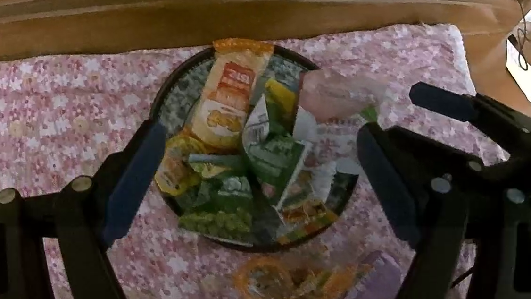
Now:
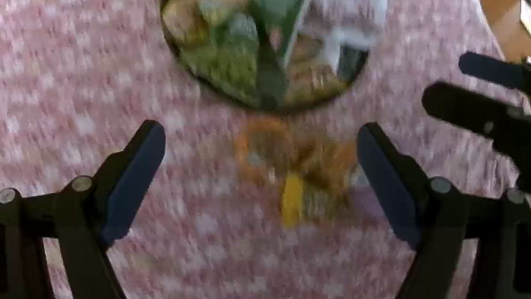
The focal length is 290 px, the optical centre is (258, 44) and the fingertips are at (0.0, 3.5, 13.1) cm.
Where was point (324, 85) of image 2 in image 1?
[316, 219]
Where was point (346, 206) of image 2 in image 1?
out of view
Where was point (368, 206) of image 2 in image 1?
out of view
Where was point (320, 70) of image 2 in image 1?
[312, 206]
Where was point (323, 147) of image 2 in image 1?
[316, 273]
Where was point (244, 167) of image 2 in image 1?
[245, 296]
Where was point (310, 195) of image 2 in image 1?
out of view
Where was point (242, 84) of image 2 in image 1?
[238, 231]
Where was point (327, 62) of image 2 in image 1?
[318, 198]
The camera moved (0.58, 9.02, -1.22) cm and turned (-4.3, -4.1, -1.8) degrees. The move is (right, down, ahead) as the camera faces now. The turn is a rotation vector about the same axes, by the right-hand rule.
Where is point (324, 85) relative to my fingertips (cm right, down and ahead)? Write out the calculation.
Same point in image 1: (316, 219)
Lens distortion: too large to triangulate
Depth by eye ≈ 20.3 cm
Right of the camera = (x - centre x) × depth / focal length = (324 - 258) × 20.3 / 290 = 4.6 cm
Down from the camera = (y - centre y) × depth / focal length = (85 - 44) × 20.3 / 290 = 2.9 cm
Offset = (right, down, depth) - fingertips = (4.6, 2.9, 20.3) - (0.0, 3.5, 13.1) = (4.6, -0.6, 7.2) cm
Is that point where the fingertips would close? no
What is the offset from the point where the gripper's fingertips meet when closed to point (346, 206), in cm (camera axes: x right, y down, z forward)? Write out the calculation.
Same point in image 1: out of view, so can't triangulate
Depth by eye ≈ 16.9 cm
Right of the camera ≈ 6.0 cm
Down from the camera ≈ 11.0 cm
Offset = (right, down, depth) - fingertips = (6.0, 11.0, 16.9) - (0.0, 3.5, 13.1) = (6.0, 7.5, 3.8) cm
Is that point where the fingertips would close? no
